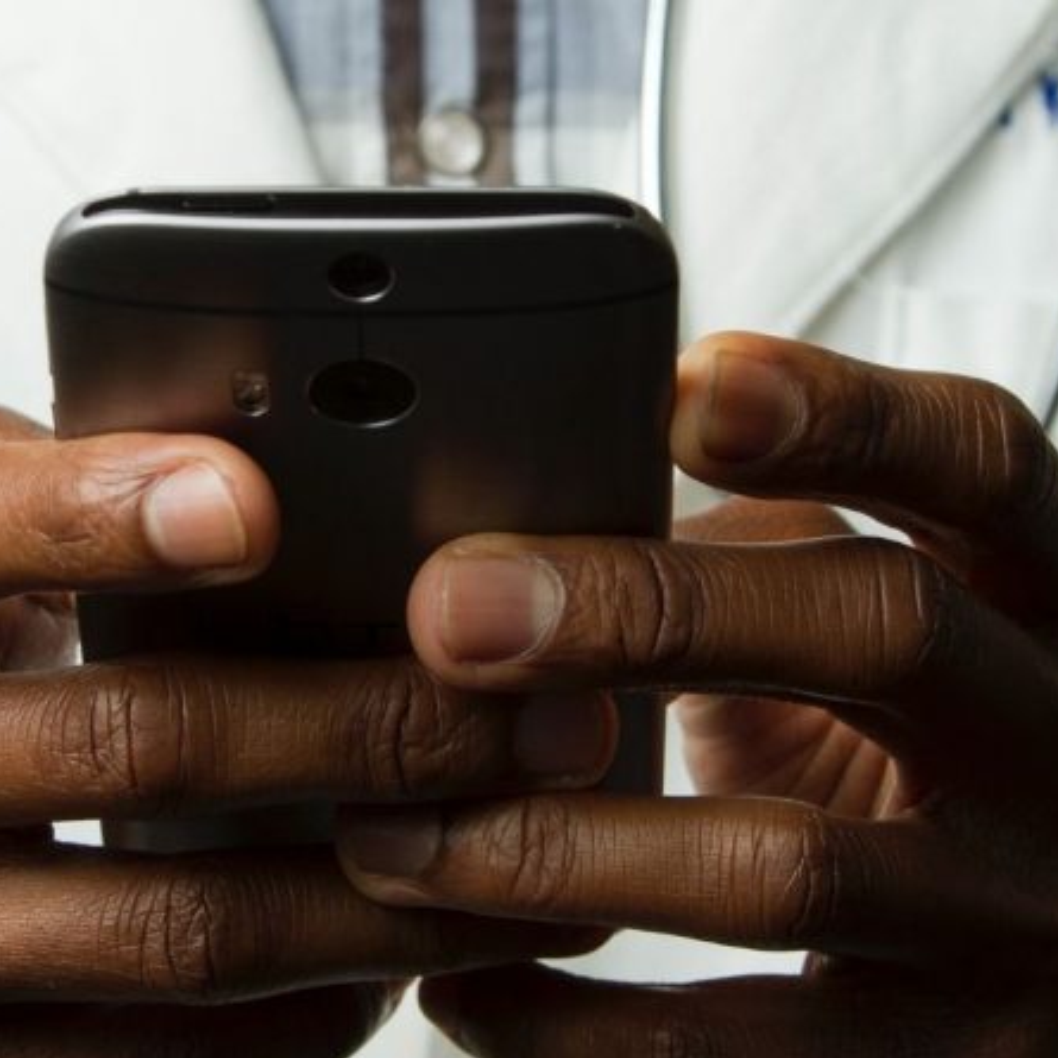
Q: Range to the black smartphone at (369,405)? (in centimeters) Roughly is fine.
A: In this image, the depth of the black smartphone at (369,405) is roughly 35 cm.
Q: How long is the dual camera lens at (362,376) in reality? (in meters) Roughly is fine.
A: In the real world, the longest dimension of the dual camera lens at (362,376) is about 0.02 m.
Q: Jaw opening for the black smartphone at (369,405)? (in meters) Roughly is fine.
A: The real-world width of the black smartphone at (369,405) is close to 0.07 m.
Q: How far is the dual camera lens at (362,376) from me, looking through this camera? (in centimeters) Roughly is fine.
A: Relative to the camera, the dual camera lens at (362,376) sits at a depth of 35 cm.
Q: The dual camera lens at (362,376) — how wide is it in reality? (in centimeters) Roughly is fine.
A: A gripper closing on the dual camera lens at (362,376) needs an opening of about 1 cm.
